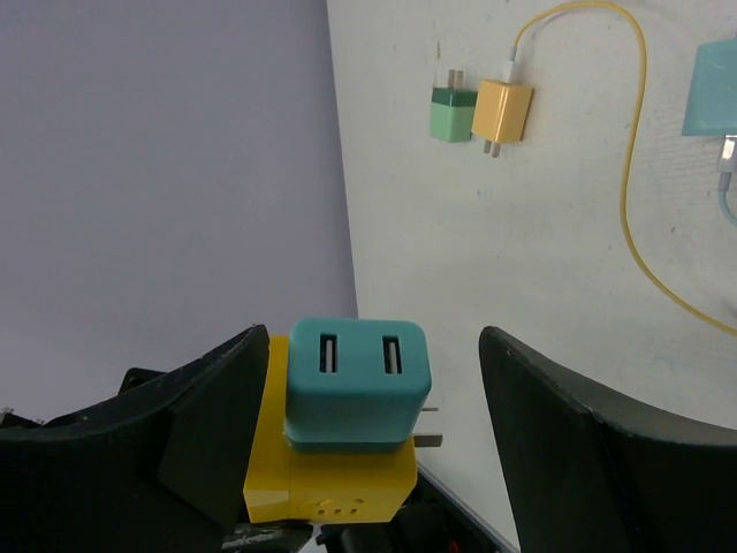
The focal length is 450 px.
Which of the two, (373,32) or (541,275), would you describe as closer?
(541,275)

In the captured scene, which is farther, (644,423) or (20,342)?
(20,342)

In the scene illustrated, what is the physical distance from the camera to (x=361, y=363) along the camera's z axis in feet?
0.404

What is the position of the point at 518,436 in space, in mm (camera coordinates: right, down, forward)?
(35, 38, 112)

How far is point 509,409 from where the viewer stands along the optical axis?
11.9cm

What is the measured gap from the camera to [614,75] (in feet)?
0.921

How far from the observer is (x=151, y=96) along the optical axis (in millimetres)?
654

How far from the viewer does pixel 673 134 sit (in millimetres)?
253

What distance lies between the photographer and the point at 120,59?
63.4 centimetres

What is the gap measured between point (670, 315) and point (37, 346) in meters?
0.741

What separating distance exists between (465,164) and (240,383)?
36.7cm

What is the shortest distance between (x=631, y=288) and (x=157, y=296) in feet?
2.065

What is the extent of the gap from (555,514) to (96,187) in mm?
721

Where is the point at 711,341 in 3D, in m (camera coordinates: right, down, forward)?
(0.185, 0.032, 0.249)

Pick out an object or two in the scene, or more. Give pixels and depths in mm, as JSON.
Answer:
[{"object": "teal plug", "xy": [356, 380], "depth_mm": 120}]

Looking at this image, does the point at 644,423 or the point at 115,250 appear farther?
the point at 115,250

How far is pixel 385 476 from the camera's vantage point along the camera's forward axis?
0.149 metres

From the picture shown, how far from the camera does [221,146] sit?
2.290 feet
